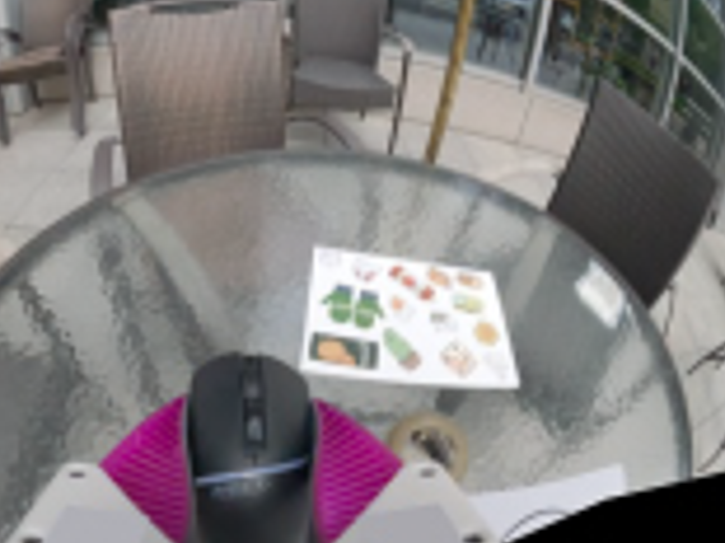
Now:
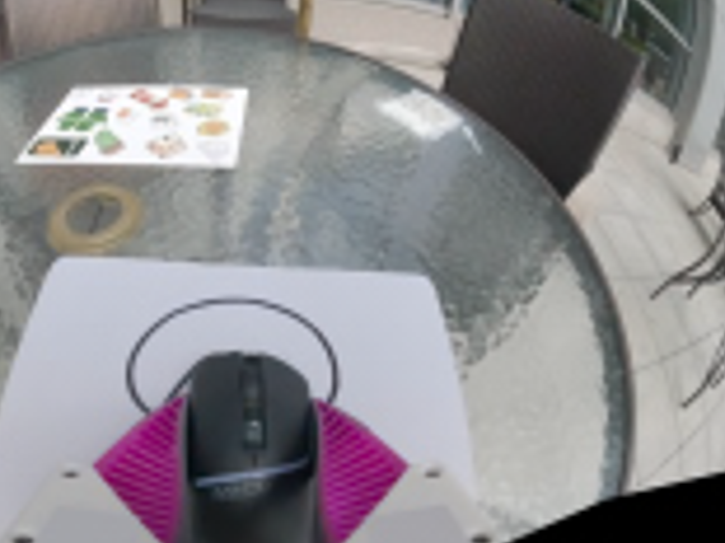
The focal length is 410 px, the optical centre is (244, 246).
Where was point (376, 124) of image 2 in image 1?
[583, 316]
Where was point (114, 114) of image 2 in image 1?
[387, 303]
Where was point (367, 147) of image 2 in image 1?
[585, 347]
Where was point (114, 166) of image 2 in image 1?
[419, 388]
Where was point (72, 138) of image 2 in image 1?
[358, 339]
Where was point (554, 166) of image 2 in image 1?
[639, 282]
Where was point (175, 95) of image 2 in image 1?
[434, 279]
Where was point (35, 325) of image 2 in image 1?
out of view
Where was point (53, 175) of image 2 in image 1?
[362, 397]
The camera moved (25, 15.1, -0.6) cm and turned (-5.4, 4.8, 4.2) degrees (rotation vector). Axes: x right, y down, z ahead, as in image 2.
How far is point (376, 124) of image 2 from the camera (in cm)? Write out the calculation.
Match in image 1: (583, 316)
Lens distortion: too large to triangulate
Estimated depth: about 41.0 cm
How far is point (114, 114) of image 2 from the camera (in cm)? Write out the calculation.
Match in image 1: (387, 303)
Lens distortion: too large to triangulate
Estimated depth: about 40.6 cm
